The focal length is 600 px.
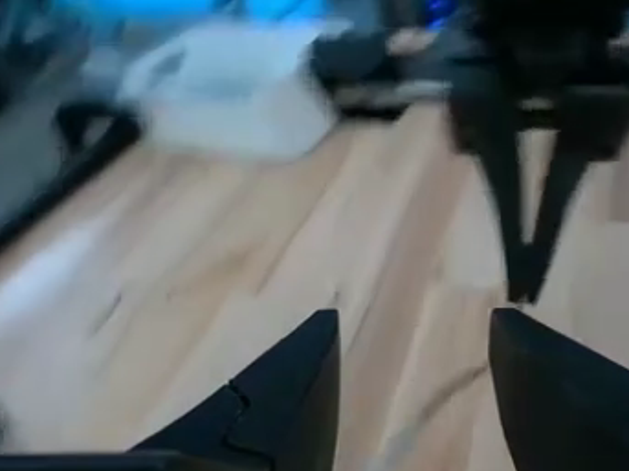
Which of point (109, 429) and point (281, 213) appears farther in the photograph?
point (281, 213)

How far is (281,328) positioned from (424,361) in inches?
3.74

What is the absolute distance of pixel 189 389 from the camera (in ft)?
1.149

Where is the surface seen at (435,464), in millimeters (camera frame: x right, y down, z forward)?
(58, 109, 280)

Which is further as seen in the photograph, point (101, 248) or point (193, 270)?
point (101, 248)

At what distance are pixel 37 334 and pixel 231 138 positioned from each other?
0.786 ft

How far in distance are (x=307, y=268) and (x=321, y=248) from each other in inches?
0.96

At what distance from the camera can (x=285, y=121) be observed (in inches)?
21.01

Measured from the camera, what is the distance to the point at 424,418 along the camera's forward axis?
0.301 meters

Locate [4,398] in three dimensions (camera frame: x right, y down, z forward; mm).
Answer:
(-187, 99, 373)

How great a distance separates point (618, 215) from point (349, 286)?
0.645 feet

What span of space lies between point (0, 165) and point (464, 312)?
307.7 centimetres

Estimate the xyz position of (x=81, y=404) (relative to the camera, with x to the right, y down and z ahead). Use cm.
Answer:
(-13.5, 9.9, 35.8)

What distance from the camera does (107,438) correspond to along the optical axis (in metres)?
0.332

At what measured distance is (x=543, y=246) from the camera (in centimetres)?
21.5

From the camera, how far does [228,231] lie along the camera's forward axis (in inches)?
18.79

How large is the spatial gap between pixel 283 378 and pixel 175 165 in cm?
53.5

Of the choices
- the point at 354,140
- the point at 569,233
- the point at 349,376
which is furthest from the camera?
the point at 354,140

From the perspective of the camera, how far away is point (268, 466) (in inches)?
2.27

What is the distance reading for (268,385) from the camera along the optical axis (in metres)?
0.075

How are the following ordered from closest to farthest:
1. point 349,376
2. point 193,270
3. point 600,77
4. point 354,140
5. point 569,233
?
point 600,77 → point 349,376 → point 569,233 → point 193,270 → point 354,140

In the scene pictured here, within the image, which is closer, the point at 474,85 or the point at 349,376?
the point at 474,85

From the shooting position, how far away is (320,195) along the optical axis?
1.627ft
